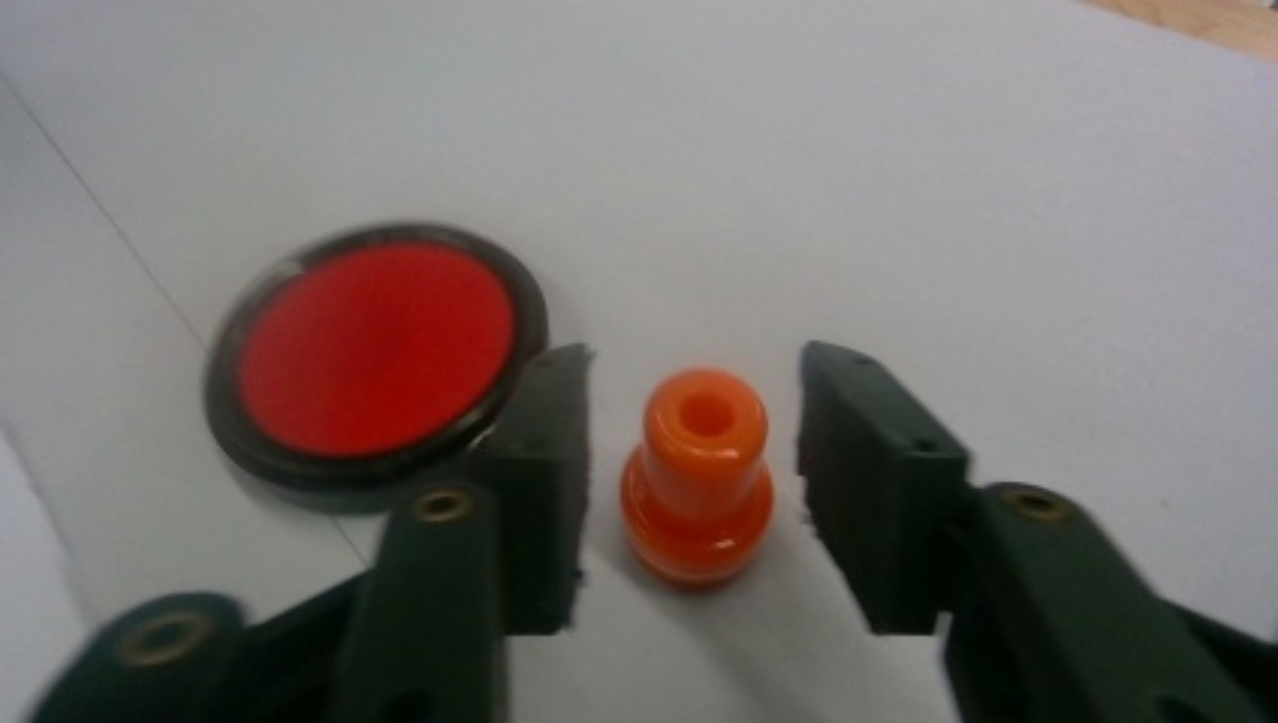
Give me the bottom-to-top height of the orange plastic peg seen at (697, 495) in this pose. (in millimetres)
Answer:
34 mm
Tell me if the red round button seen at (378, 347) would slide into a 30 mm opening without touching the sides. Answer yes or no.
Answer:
No
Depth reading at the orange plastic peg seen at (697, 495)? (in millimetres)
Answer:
96 mm
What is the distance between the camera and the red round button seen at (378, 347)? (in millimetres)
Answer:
133 mm
